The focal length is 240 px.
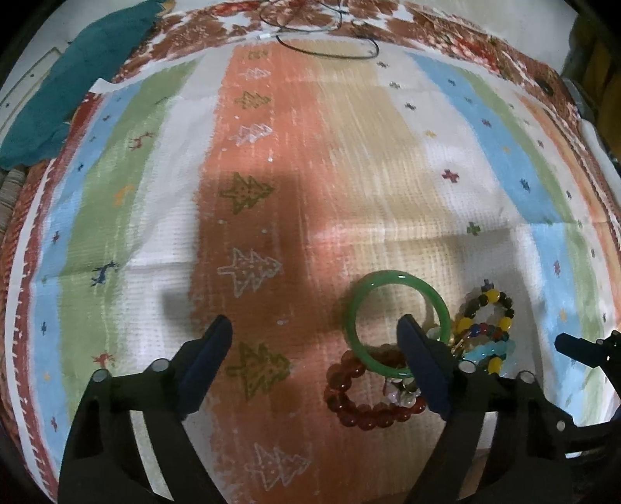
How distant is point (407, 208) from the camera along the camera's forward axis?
0.601ft

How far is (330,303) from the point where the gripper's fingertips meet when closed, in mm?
27

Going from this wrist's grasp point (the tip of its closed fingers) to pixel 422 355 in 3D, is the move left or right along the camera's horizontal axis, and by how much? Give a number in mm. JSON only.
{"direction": "right", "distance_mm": 43}

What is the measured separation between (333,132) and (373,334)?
0.602 feet

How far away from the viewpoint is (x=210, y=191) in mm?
177

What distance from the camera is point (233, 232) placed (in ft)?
0.55

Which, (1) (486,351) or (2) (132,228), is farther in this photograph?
(2) (132,228)

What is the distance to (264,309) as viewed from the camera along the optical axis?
0.491 ft

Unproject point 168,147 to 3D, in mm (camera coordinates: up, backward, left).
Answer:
(113, -196, 152)

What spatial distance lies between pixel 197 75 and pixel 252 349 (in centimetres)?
37.2

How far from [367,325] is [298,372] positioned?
0.05m

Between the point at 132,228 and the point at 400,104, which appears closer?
the point at 132,228

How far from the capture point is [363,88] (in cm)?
24.2

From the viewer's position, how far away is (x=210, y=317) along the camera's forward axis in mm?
144

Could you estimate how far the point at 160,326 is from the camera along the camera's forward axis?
5.42 inches

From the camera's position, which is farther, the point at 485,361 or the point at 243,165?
the point at 243,165

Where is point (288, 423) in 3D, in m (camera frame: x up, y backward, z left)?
(-0.105, -0.122, 0.016)

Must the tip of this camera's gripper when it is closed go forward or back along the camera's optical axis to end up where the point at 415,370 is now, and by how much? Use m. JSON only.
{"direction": "back", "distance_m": 0.047}

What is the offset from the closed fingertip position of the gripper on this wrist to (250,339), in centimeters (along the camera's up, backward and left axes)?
(-1.9, -1.1, 4.0)

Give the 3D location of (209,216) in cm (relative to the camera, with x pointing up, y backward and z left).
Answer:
(3.0, -16.9, 8.1)

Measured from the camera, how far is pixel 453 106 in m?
0.25

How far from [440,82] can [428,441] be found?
0.47m

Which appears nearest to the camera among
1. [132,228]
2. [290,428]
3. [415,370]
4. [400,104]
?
[415,370]

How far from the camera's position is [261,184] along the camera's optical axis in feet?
0.60

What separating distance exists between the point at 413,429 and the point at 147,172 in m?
0.32

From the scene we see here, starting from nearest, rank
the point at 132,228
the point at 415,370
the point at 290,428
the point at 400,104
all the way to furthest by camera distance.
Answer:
the point at 415,370, the point at 290,428, the point at 132,228, the point at 400,104

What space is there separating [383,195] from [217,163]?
0.15 metres
